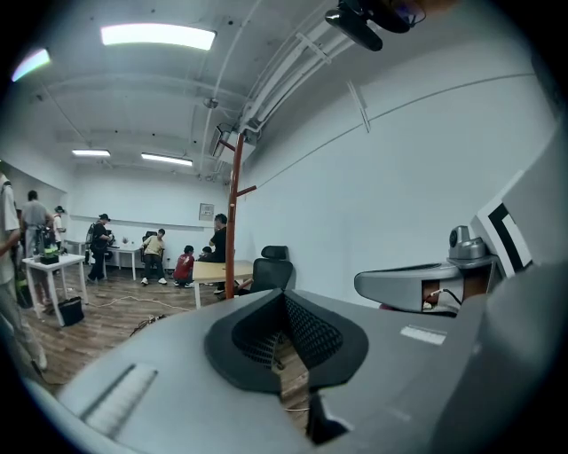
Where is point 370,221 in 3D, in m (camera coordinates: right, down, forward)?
(0.591, -0.031, 0.827)

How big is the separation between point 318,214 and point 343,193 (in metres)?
0.297

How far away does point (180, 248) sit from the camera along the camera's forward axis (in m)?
3.471

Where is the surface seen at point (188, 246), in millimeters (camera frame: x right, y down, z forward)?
(-2333, 496, 2833)

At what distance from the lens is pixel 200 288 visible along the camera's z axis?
257.3 cm

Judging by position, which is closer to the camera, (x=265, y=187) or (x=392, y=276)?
(x=392, y=276)

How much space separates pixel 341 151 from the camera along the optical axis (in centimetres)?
104.8

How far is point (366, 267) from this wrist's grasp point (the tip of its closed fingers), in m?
0.924

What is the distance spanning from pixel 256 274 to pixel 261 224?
872 millimetres

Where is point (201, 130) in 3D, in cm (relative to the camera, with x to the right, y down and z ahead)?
(-179.5, -205.1, 224.1)

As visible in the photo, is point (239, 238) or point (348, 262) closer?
point (348, 262)

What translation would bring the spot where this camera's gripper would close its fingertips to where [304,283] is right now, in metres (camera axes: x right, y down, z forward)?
(0.194, 0.519, 1.146)

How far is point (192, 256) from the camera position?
2774 mm

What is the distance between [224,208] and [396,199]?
4.537m

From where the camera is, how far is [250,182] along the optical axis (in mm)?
2715

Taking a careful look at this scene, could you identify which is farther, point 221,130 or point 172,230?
point 172,230

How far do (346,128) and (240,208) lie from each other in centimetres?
273.4

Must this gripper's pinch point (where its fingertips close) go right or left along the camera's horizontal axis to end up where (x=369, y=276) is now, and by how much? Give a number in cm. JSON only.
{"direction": "right", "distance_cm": 6.9}

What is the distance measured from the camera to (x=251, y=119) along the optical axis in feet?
5.764

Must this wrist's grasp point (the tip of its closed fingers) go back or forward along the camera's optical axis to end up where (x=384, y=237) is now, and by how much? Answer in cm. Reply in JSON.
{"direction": "forward", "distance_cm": 62.8}

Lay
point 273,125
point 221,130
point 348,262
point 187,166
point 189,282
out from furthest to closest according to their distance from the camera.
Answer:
1. point 187,166
2. point 189,282
3. point 273,125
4. point 221,130
5. point 348,262

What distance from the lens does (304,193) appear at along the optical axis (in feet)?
4.560

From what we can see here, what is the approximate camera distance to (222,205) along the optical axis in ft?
13.960

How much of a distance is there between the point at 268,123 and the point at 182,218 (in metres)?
3.539

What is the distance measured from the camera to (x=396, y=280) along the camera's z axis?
0.271ft

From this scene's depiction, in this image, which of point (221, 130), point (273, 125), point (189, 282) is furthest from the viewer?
point (189, 282)

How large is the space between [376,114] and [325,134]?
0.553 metres
